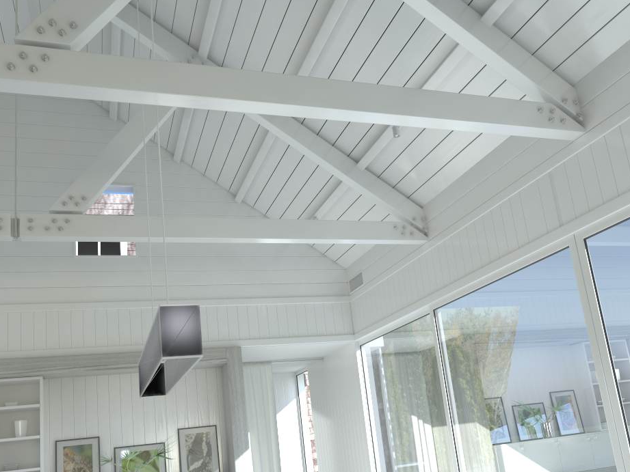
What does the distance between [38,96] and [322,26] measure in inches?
181

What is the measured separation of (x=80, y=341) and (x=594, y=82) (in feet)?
19.8

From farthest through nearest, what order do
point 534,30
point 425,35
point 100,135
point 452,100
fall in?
point 100,135, point 425,35, point 534,30, point 452,100

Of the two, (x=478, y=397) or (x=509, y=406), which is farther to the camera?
(x=478, y=397)

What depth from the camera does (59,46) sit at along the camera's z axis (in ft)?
11.1

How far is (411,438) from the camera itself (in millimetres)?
6913

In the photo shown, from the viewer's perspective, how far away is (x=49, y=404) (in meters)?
7.13

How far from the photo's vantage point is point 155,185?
26.9 feet

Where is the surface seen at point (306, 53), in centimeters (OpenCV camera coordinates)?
(-8, -165, 573)

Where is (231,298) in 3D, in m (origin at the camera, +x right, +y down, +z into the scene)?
(-1.11, 0.83, 7.97)

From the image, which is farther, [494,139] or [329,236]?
[329,236]

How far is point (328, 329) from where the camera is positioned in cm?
827

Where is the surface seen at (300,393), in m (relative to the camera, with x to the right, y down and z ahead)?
(-0.27, 2.93, 10.98)

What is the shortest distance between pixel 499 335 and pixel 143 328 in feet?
14.3

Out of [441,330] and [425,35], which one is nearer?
[425,35]

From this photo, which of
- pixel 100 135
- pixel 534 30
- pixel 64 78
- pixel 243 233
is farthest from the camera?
pixel 100 135

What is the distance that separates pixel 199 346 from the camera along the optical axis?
3030 mm

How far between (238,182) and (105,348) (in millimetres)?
2746

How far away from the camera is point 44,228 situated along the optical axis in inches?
207

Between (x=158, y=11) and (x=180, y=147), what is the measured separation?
208cm

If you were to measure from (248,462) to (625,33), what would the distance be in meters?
5.90

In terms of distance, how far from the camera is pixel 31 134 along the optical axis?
788 cm

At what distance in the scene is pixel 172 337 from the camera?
118 inches
